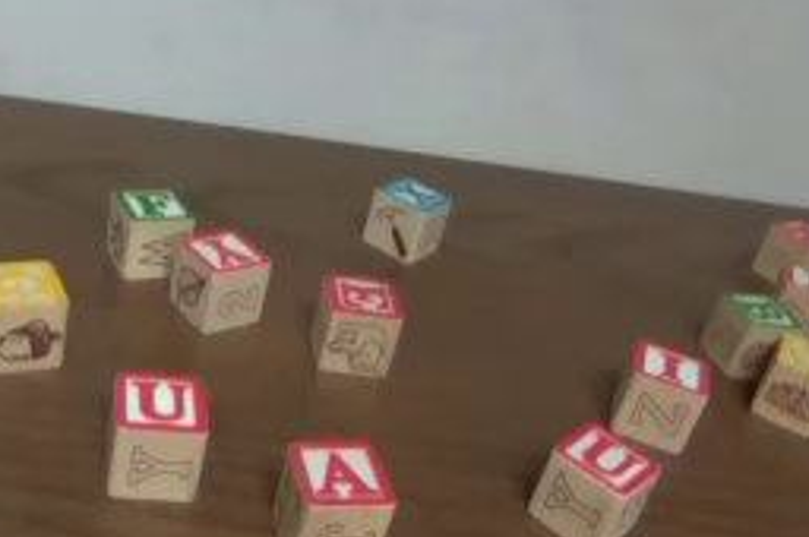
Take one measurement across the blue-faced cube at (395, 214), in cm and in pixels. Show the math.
True span ≈ 3.8 cm
Opposite edges: (371, 202), (439, 236)
Span in pixels = √((439 − 371)² + (236 − 202)²) = 76 px
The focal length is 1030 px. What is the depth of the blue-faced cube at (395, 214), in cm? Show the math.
Distance = focal length × true span ÷ span in pixels = 1030 × 3.8 ÷ 76 = 51.5 cm
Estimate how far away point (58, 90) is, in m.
0.60
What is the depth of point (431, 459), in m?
0.39
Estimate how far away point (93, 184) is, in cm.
52.8
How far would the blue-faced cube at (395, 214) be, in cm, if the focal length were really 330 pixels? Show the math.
Distance = focal length × true span ÷ span in pixels = 330 × 3.8 ÷ 76 = 16.5 cm
